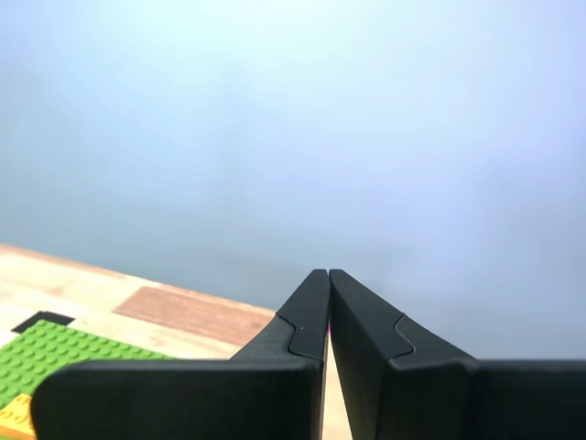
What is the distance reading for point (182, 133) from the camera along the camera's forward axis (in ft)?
3.501

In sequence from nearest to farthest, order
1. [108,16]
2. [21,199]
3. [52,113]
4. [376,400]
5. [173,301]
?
[376,400] < [173,301] < [108,16] < [52,113] < [21,199]

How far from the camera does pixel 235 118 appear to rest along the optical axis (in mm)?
1013

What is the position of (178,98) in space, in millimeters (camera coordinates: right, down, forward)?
(-347, -348, 1032)

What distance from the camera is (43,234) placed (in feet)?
4.310

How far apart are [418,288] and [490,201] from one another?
0.317 meters

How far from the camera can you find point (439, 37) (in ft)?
2.722

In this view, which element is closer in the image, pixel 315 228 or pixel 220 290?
pixel 315 228

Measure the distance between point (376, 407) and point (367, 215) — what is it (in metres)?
0.978

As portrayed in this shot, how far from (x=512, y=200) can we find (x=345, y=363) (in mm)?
994

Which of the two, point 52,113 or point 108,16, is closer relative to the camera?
point 108,16

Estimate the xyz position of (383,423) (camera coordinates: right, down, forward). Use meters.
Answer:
(0.014, 0.035, 0.061)

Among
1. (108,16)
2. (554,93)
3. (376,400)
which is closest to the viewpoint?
(376,400)

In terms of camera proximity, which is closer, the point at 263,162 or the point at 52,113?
the point at 263,162

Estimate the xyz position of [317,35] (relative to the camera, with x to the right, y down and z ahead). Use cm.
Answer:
(4.5, -45.7, 89.0)

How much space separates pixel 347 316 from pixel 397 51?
3.003ft

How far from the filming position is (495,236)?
3.150ft

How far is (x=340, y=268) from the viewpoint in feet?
3.618

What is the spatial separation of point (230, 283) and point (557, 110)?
3.363 feet

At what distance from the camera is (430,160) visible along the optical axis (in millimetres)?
931

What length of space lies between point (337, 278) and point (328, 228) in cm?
97.2

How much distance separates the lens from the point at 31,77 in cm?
112.1

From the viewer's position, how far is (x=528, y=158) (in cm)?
87.5
